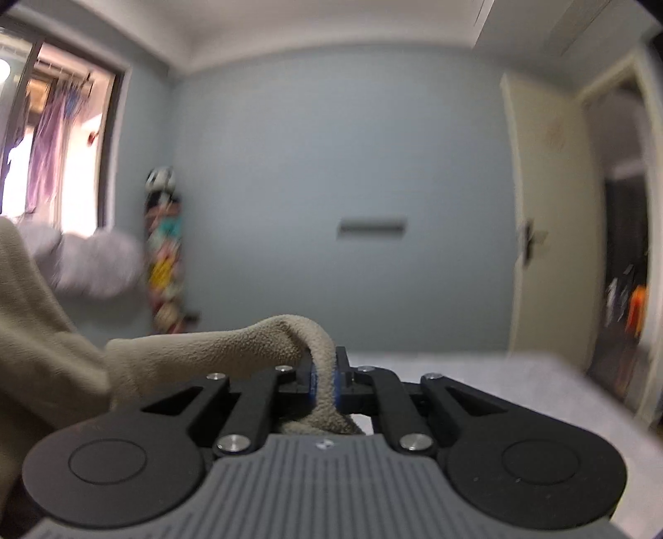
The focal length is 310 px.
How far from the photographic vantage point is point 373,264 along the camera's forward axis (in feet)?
6.078

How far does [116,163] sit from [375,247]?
1.814 m

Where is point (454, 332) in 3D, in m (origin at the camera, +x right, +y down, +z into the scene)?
(0.746, 0.332, 1.747)

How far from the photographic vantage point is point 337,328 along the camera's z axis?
1.913 m

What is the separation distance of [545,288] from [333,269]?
132.4 centimetres

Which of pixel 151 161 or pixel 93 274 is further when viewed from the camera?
pixel 151 161

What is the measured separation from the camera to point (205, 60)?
6.153 ft

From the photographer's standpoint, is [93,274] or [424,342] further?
[424,342]

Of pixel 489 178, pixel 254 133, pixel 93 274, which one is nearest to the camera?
pixel 93 274

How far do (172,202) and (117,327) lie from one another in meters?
0.938

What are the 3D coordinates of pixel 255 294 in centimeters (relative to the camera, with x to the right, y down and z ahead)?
(-50.0, 11.5, 201.4)

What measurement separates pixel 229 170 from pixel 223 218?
0.333 m

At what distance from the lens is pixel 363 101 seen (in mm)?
1756

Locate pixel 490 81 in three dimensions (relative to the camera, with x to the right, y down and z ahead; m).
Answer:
(1.074, -1.313, 1.565)

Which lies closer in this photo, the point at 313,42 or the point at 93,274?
the point at 93,274

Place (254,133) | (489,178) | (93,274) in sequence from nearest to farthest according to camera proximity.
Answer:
1. (93,274)
2. (489,178)
3. (254,133)

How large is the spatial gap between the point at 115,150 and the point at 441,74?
2.232 m

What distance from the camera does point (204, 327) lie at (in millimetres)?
2126

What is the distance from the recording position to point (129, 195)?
176.2 cm

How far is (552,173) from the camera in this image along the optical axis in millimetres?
1468

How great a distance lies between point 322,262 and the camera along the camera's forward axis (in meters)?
1.914

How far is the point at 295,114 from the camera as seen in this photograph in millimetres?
1844

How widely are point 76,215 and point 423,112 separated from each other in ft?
7.922
